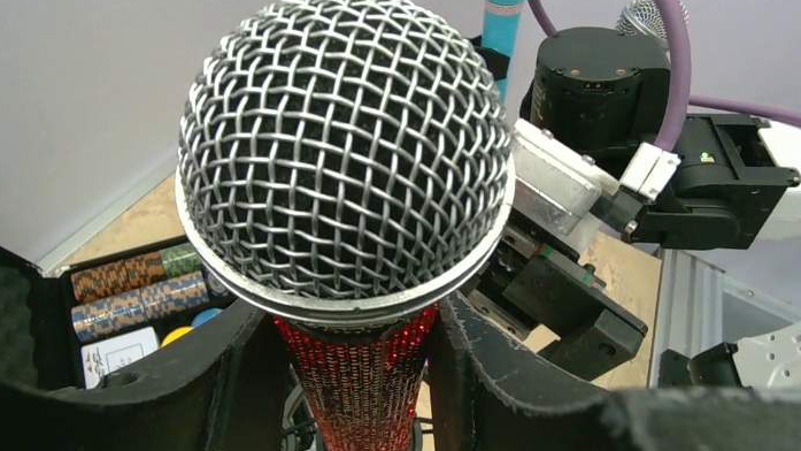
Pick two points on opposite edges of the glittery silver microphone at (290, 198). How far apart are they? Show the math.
Actual span ≈ 4.8 cm
Edge pixels: (179, 151), (470, 276)
Apparent span = √((470 - 179)² + (276 - 151)²) = 317 px
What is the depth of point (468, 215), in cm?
7.2
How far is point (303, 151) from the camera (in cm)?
6.4
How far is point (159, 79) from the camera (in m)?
0.663
